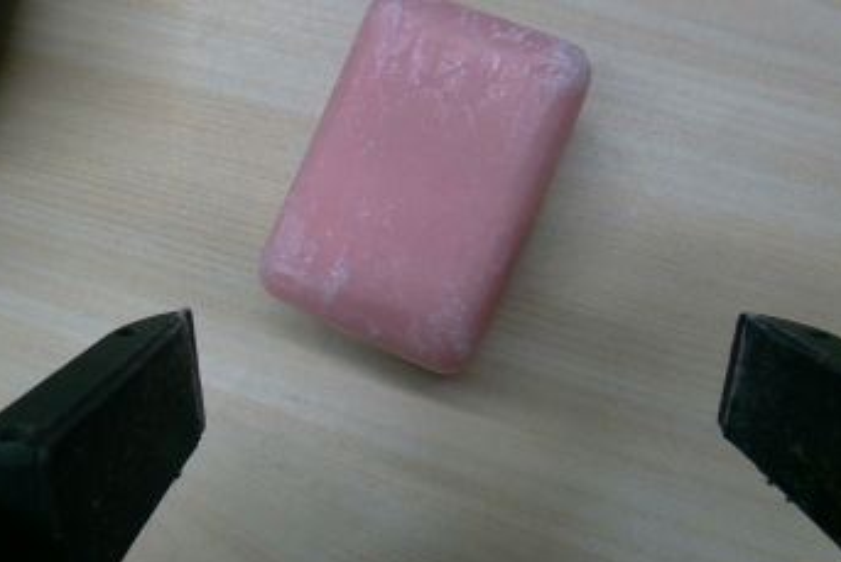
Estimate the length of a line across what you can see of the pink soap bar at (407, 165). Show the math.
True size ≈ 5.1 cm
Edge pixels: (320, 127), (531, 220)
Apparent size = √((531 − 320)² + (220 − 127)²) = 231 px
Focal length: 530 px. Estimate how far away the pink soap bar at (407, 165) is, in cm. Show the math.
Depth = focal length × true size / apparent size = 530 × 5.1 / 231 = 11.7 cm
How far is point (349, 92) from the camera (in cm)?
11.8
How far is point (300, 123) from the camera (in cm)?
15.1
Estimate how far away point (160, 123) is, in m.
0.158
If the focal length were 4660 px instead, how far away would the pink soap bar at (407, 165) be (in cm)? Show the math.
Depth = focal length × true size / apparent size = 4660 × 5.1 / 231 = 102.9 cm
